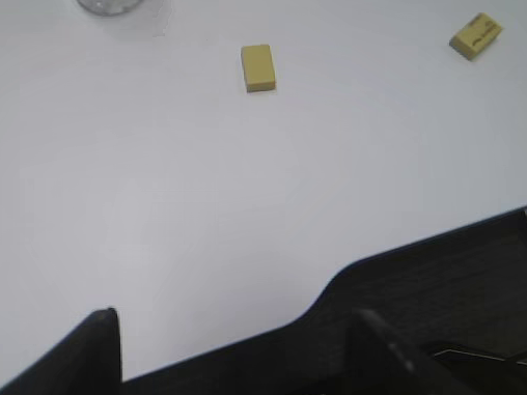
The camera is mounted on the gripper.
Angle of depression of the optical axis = 68 degrees
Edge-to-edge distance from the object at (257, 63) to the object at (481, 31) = 13.5 cm
